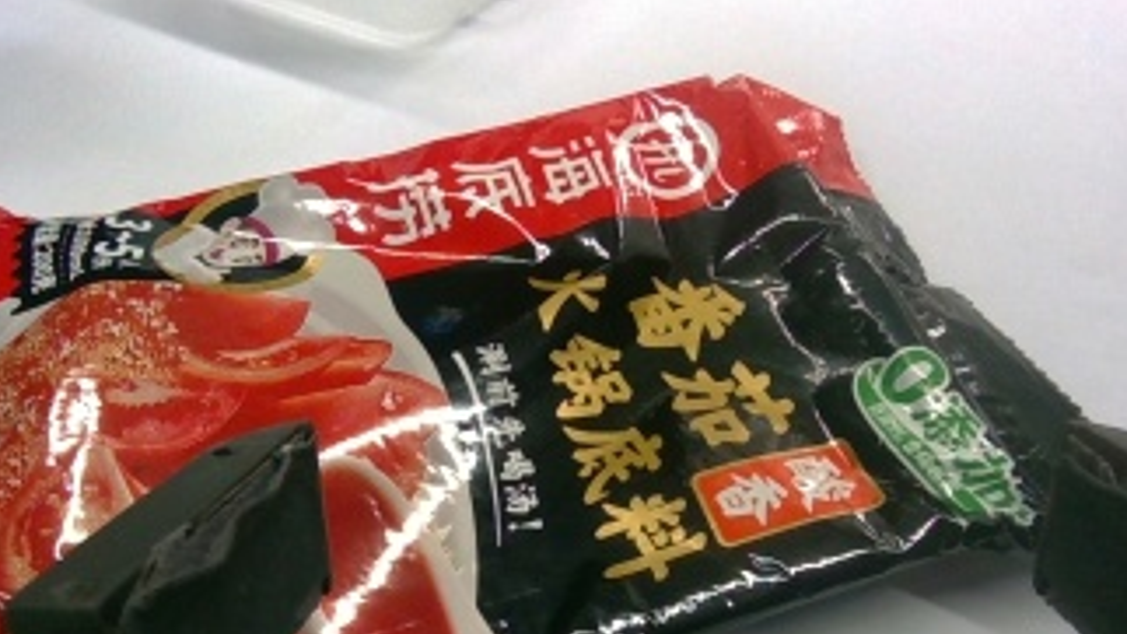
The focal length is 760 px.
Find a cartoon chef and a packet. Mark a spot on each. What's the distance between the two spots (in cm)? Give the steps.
Cartoon chef: at (253, 250), depth: about 17.5 cm
Packet: at (614, 345), depth: about 16.2 cm
Offset in the image plane: about 8.6 cm
Depth offset = 17.5 - 16.2 = 1.3 cm
Total distance = sqrt(offset in the image plane^2 + depth offset^2) = sqrt(8.6^2 + 1.3^2) = 8.7 cm
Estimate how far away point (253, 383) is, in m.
0.150
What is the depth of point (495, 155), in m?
0.186
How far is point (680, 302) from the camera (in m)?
0.169
